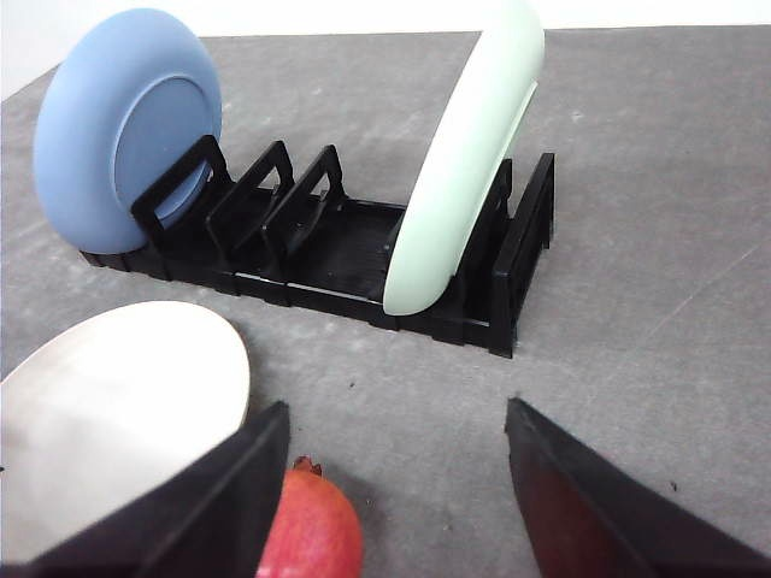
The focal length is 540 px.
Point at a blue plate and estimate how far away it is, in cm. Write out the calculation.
Pixel: (127, 127)
Opposite edges: (53, 226), (189, 29)
Apparent span = sqrt((189 - 53)^2 + (226 - 29)^2) = 239 px
Real span ≈ 18.0 cm
Distance from the camera = focal length * real span / apparent span = 540 * 18.0 / 239 = 40.7 cm
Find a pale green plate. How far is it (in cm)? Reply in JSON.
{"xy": [464, 158], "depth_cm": 24.7}
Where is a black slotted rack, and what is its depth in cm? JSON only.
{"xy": [351, 258], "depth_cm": 44.3}
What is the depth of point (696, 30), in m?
0.591
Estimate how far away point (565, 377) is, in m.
0.339
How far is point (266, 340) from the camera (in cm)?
40.7
